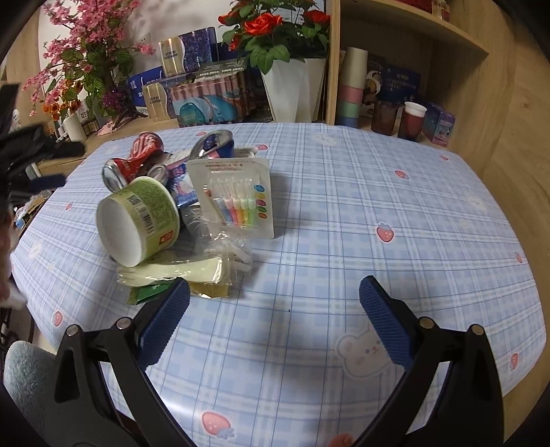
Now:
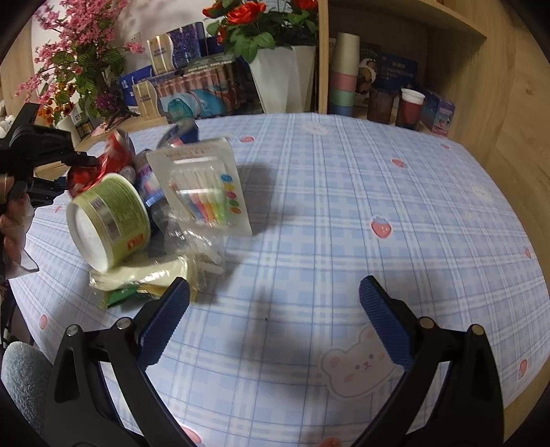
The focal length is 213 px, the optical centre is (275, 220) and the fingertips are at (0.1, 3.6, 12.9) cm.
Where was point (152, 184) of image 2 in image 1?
[184, 187]
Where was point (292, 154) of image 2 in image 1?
[305, 163]
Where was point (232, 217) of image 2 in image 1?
[259, 221]
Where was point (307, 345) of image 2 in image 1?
[325, 333]
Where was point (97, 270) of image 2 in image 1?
[126, 266]
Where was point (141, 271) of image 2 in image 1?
[172, 268]
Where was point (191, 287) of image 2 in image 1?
[224, 284]
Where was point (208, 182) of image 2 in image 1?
[244, 192]
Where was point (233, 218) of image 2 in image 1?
[260, 222]
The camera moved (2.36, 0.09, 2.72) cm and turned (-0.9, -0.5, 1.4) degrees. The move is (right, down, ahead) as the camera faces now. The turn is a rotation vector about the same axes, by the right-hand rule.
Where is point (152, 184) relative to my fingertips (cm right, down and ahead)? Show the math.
Same point in image 1: (184, 187)
Lens distortion: too large to triangulate
Depth ≈ 18.3 cm
Right of the camera ≈ -12.2 cm
Down from the camera ≈ -3.5 cm
Offset = (right, down, depth) - fingertips = (-12.2, -3.5, 18.3) - (0.1, 3.6, 12.9) = (-12.3, -7.1, 5.4) cm
Between the fingers? no
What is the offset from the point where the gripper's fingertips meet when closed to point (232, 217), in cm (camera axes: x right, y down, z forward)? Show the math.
Same point in image 1: (259, 221)
Lens distortion: small
With the camera's turn undone = (259, 221) rotated by (0.9, 0.5, -1.4) degrees = (261, 218)
Disparity in x = 261 - 232 = 29 px
Pixels from centre = 261 - 275 = -14 px
Depth = (focal length × move right - pixels from centre × move ahead) / disparity = (213 × 2.36 - (-14) × 2.72) / 29 = (502.68 - (-38.08)) / 29 = 540.76 / 29 = 18.6 cm
Right of the camera = (x - centre x) × depth / focal length = (232 - 275) × 18.6 / 213 = -3.8 cm
Down from the camera = (y - centre y) × depth / focal length = (217 - 220) × 18.6 / 213 = -0.3 cm
Offset = (right, down, depth) - fingertips = (-3.8, -0.3, 18.6) - (0.1, 3.6, 12.9) = (-3.9, -3.9, 5.7) cm
Between the fingers? no
